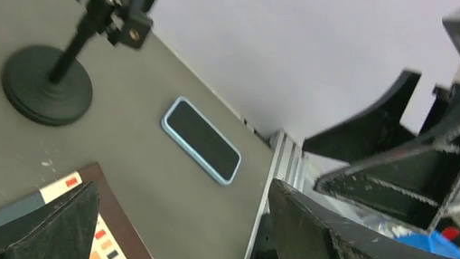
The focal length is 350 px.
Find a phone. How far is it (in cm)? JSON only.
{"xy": [184, 123], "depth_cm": 56.7}
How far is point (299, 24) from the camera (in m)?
0.599
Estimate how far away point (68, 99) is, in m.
0.442
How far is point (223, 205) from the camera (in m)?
0.561
